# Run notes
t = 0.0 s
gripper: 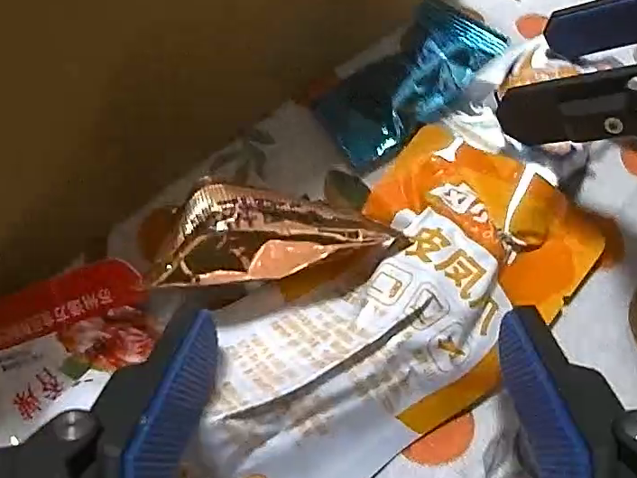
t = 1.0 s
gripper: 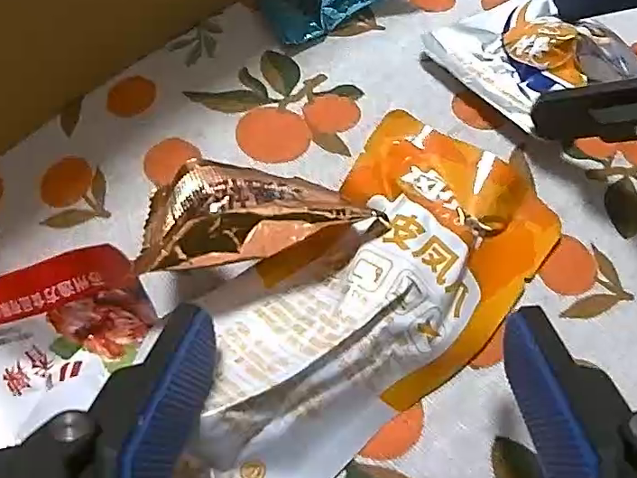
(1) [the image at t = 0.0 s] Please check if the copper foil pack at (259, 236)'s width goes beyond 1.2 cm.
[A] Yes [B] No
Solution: A
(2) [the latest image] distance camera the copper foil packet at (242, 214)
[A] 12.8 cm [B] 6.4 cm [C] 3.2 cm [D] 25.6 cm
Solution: A
